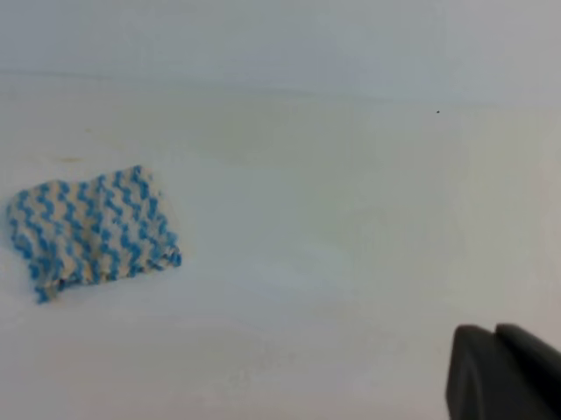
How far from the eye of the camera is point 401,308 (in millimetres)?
356

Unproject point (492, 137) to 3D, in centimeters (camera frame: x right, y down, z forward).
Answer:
(23.1, -9.2, 56.2)

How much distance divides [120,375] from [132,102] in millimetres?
312

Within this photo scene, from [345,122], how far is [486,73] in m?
0.172

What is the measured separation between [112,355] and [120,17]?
363 mm

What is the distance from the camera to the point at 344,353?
32.1cm

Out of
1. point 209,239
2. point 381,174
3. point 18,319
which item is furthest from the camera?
point 381,174

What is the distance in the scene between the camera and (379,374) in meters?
0.313

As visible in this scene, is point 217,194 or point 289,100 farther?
point 289,100

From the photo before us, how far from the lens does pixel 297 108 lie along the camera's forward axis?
0.557 metres

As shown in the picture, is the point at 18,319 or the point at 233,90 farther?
the point at 233,90

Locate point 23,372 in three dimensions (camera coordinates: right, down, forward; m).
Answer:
(-0.130, 0.077, 0.283)

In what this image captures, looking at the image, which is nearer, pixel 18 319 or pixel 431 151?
pixel 18 319

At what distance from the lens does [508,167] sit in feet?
1.702

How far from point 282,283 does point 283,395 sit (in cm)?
8.5

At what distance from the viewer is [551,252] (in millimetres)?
426

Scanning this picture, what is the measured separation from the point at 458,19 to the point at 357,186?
0.746 feet

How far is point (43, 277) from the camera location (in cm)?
32.8

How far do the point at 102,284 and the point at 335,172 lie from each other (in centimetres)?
22.8

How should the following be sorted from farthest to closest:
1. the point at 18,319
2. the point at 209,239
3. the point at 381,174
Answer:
the point at 381,174 > the point at 209,239 > the point at 18,319

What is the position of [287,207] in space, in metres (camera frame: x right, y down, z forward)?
(0.013, -0.014, 0.423)

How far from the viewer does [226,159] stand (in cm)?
46.6

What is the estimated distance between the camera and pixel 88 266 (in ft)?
1.088
